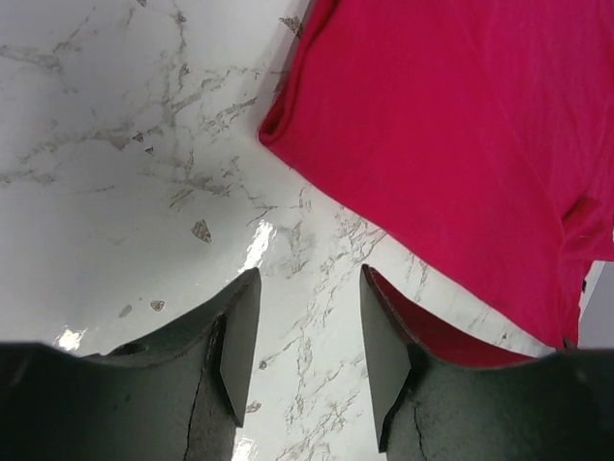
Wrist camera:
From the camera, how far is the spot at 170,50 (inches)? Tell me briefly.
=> Close to 5.0 inches.
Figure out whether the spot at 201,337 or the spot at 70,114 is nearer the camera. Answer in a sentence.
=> The spot at 201,337 sits closer.
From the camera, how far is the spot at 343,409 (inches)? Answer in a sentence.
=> Its depth is about 10.0 inches.
